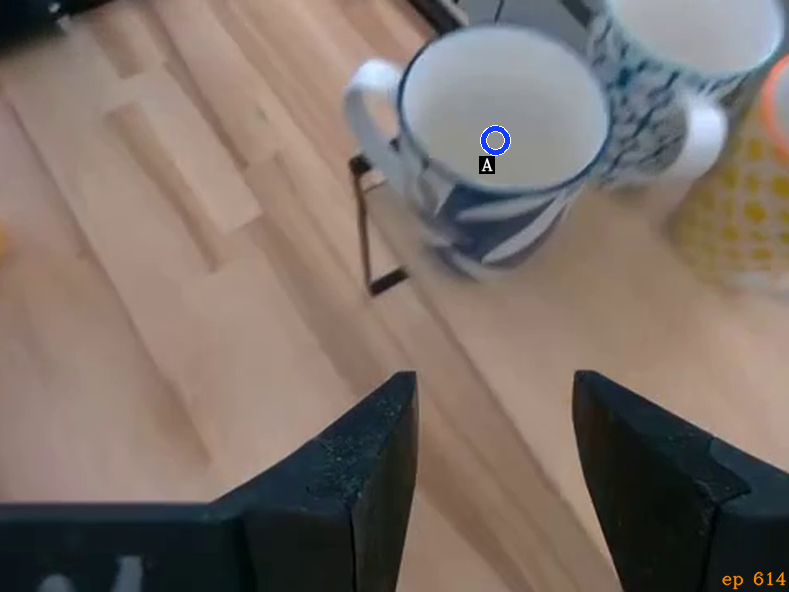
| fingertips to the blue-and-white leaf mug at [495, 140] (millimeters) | 144 |
